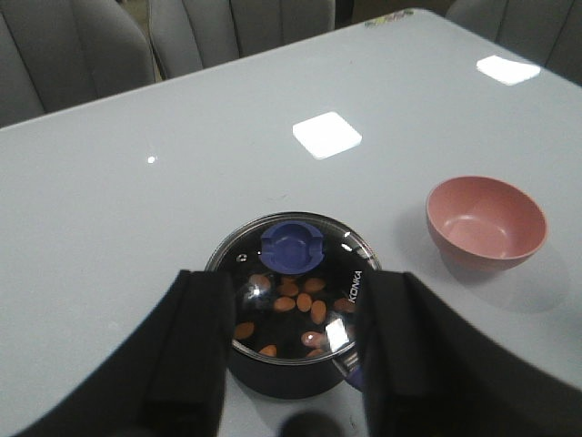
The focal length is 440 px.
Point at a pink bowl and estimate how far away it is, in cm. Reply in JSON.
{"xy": [486, 223], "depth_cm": 56.9}
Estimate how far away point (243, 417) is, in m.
0.417
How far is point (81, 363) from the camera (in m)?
0.457
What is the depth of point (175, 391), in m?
0.073
